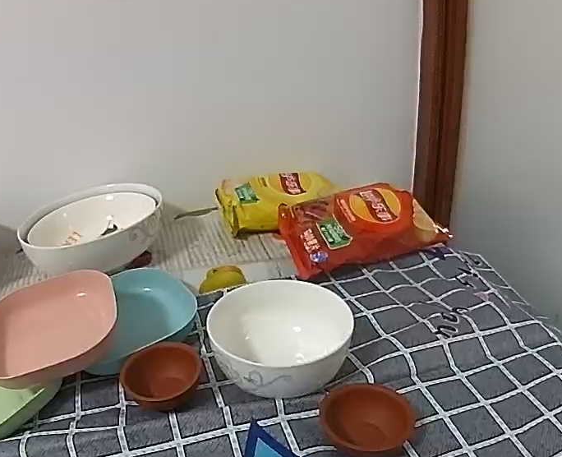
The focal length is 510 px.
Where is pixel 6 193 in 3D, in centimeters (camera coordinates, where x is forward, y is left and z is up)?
(68.5, 40.6, 7.5)

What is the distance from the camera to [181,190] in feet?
2.530

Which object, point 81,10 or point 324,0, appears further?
point 324,0

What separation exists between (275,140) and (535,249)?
0.415 metres

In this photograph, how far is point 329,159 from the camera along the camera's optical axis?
0.823 metres

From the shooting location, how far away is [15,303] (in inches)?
18.55

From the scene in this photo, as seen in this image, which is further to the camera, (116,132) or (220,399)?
(116,132)

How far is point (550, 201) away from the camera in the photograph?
0.606 meters

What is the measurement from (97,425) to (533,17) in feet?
2.261

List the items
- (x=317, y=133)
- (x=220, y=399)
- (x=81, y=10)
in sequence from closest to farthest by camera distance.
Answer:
(x=220, y=399) → (x=81, y=10) → (x=317, y=133)

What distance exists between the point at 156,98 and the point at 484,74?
1.564 ft

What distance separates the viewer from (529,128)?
62.7cm

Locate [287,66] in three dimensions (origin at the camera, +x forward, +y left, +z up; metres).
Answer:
(0.746, -0.007, 0.250)

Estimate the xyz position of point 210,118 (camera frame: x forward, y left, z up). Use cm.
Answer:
(74.5, 10.4, 16.8)

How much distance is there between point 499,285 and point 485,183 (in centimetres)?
19.3

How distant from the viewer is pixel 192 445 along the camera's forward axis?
1.180ft

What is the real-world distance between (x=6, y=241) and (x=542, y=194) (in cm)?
77.6

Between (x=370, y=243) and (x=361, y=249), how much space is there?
1.3 centimetres

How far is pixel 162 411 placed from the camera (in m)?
0.389

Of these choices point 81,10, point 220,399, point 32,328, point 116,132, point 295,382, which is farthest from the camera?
point 116,132

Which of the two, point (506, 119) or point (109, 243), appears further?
point (506, 119)

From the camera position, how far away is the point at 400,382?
0.416 metres

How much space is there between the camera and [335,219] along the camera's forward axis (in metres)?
0.597
